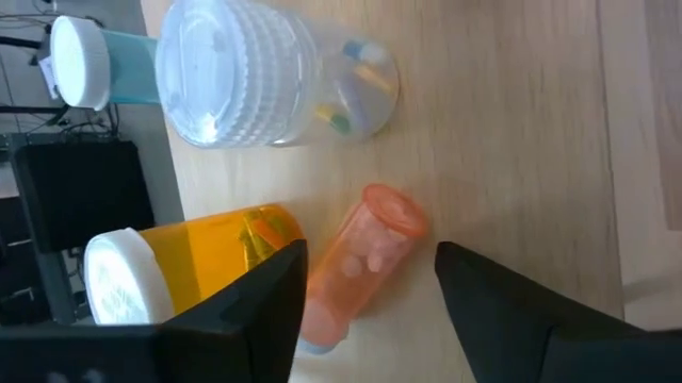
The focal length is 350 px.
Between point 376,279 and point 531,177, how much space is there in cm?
5.3

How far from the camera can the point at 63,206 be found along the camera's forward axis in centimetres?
186.4

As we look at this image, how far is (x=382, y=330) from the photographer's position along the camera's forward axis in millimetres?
125

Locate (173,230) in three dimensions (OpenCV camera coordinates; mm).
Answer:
(-58, 12, 116)

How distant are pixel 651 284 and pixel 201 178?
0.832 feet

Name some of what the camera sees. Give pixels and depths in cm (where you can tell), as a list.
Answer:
- ribbed cap (261, 73)
- small pink-orange bottle (362, 261): 10.8 cm
- larger orange bottle (197, 265): 11.3 cm

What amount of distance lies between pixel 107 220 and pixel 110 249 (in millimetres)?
2328

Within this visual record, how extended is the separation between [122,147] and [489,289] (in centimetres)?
255.4

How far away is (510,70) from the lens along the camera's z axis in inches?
3.42

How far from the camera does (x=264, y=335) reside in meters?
0.066

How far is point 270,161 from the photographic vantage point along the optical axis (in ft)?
0.471

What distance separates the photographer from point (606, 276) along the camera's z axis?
8.3 centimetres

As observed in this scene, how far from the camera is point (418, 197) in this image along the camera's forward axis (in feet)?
0.355

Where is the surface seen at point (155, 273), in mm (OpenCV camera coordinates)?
(-54, 23, 98)

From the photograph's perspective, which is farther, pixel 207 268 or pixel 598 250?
pixel 207 268

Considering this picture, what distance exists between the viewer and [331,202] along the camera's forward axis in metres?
0.128

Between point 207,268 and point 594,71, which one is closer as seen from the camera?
point 594,71
